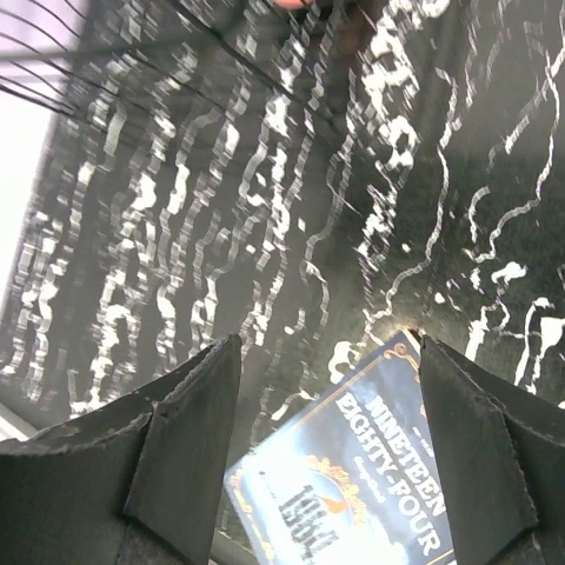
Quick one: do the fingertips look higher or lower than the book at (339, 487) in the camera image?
higher
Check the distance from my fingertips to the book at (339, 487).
~9.4 inches
